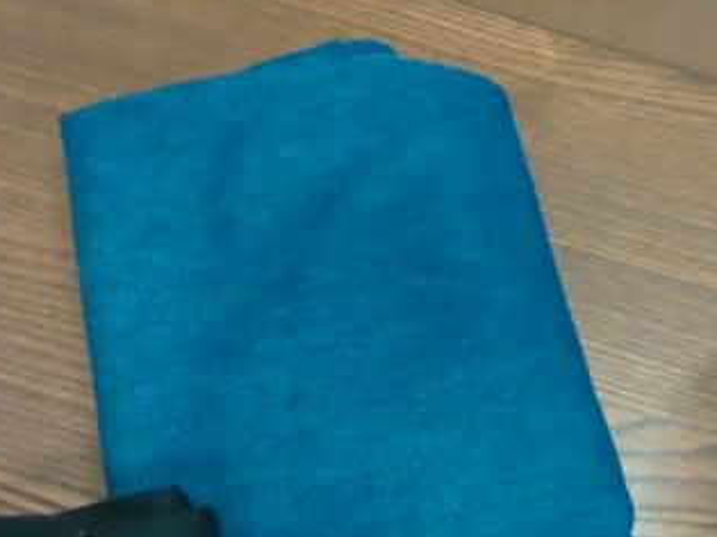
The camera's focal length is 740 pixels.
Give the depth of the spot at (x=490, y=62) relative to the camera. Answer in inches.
About 19 in.

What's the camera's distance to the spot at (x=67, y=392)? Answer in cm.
About 39 cm.

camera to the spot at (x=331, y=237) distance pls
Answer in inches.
About 14 in.

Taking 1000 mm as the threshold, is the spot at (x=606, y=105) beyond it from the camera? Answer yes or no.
No.

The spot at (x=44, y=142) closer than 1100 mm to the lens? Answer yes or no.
Yes.

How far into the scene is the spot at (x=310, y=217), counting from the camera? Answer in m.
About 0.37 m.

